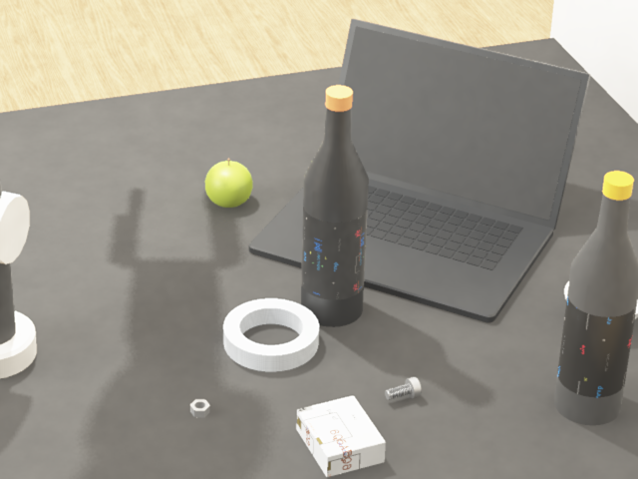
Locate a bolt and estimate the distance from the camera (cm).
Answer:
(406, 389), 195.8 cm

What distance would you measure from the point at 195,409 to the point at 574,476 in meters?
0.424

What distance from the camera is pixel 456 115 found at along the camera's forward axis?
228.6 centimetres

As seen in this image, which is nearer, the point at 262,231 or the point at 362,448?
the point at 362,448

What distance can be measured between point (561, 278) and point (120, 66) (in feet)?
8.372

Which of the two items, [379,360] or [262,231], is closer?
[379,360]

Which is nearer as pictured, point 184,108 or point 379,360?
point 379,360

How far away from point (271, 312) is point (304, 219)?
128mm

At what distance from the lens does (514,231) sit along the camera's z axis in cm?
224.5

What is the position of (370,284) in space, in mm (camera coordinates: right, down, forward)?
(64, 56, 2144)

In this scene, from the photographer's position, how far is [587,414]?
1.928 m

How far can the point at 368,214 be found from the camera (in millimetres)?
2270

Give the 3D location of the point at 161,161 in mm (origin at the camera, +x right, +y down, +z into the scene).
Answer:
(-218, -109, 2396)

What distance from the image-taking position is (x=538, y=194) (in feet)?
7.399

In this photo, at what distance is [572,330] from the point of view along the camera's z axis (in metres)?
1.885

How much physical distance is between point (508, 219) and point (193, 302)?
1.460 ft

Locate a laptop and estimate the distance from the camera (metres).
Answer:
[450, 167], 2.299 metres

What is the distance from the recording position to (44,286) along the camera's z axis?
2.136m

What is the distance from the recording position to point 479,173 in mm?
2283
